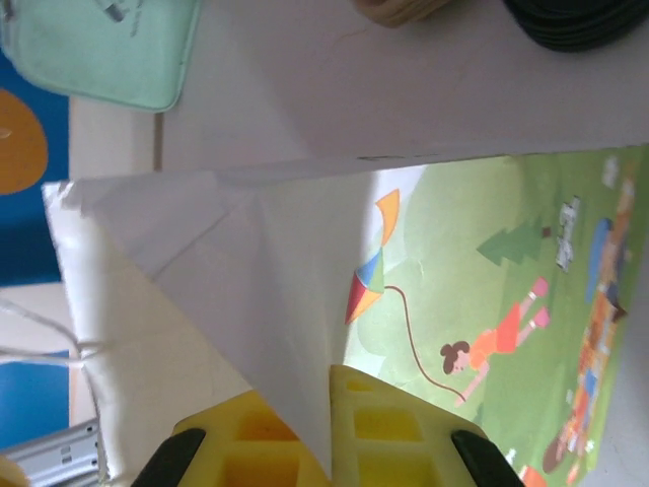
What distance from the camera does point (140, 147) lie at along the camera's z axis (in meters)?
0.762

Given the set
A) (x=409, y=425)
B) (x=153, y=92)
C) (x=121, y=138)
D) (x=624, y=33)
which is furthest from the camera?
(x=121, y=138)

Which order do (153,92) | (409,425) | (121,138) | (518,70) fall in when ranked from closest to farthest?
(409,425) < (518,70) < (153,92) < (121,138)

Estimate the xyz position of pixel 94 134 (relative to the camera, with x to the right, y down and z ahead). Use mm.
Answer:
(-402, -193, 698)

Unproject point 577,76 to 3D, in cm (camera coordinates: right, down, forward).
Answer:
(18.1, -11.9, 28.0)

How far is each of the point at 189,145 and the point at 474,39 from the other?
0.467 metres

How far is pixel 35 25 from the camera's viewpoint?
49.1cm

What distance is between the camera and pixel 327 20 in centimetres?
43.9

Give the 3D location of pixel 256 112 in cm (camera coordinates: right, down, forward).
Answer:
(-8.8, -17.4, 52.7)

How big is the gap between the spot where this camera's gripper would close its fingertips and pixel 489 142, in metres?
0.290

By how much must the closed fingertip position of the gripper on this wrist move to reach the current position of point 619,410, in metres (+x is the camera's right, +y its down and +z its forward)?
(0.201, 0.080, 0.176)

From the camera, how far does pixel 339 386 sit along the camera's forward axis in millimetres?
79

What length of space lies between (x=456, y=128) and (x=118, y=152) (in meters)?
0.633

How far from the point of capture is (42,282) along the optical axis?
0.659 m

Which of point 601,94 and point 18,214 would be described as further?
point 18,214

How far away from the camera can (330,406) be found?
0.071 metres

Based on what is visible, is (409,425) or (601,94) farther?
(601,94)

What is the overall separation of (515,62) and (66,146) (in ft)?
2.249

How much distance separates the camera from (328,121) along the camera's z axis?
44.2 cm

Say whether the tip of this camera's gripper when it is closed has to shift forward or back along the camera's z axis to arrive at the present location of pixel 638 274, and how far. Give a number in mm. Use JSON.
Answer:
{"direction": "forward", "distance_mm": 166}

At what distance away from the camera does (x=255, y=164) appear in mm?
533

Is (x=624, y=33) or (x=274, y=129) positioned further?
(x=274, y=129)

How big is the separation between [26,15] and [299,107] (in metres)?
0.350

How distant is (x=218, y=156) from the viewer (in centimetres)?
58.9

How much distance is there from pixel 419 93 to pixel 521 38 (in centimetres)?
9.1

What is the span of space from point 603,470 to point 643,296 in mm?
125

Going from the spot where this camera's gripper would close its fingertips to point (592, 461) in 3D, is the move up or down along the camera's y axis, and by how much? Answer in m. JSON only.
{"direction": "down", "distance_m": 0.118}
